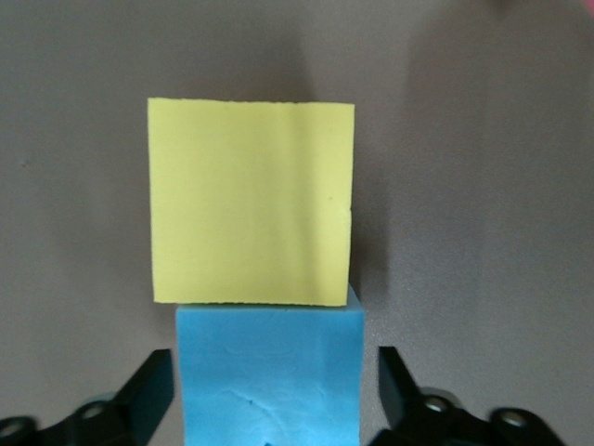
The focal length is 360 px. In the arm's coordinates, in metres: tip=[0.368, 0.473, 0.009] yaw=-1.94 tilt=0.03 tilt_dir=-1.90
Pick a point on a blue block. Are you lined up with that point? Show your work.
Blue block: pixel (269, 372)
Spot straight below the gripper: (275, 355)
Error right in the image ≈ 0.000 m
Error up in the image ≈ 0.019 m, ignoring height (the point only appears below the landing spot because of the viewpoint)
Image right, in the arm's axes = (cos(yaw), sin(yaw)) = (cos(-1.94), sin(-1.94)) = (-0.361, -0.933)
Image up, in the arm's axes = (-sin(yaw), cos(yaw)) = (0.933, -0.361)
Move = error right · image right + error up · image up = 0.000 · (-0.361, -0.933) + 0.019 · (0.933, -0.361) = (0.018, -0.007) m
Goal = tip + move = (0.368, 0.473) + (0.018, -0.007) = (0.386, 0.466) m
Distance to move = √(0.018² + (-0.007)²) = 0.019 m
Lined up (within 0.02 m)? 0.019 < 0.02, so yes
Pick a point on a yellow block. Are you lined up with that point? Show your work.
Yellow block: pixel (251, 200)
Spot straight below the gripper: (275, 355)
Error right in the image ≈ -0.005 m
Error up in the image ≈ 0.073 m
Image right, in the arm's axes = (cos(yaw), sin(yaw)) = (cos(-1.94), sin(-1.94)) = (-0.361, -0.933)
Image up, in the arm's axes = (-sin(yaw), cos(yaw)) = (0.933, -0.361)
Move = error right · image right + error up · image up = -0.005 · (-0.361, -0.933) + 0.073 · (0.933, -0.361) = (0.070, -0.022) m
Goal = tip + move = (0.368, 0.473) + (0.070, -0.022) = (0.438, 0.451) m
Distance to move = √(0.070² + (-0.022)²) = 0.073 m
Lined up (within 0.02 m)? 0.073 ≥ 0.02, so no
